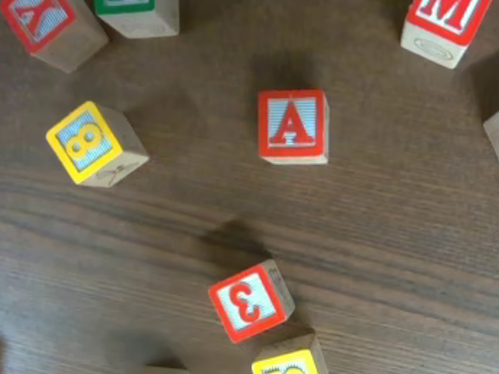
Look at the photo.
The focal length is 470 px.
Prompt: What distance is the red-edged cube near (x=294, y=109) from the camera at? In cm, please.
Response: 21.4

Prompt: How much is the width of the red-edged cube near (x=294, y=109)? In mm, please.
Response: 32

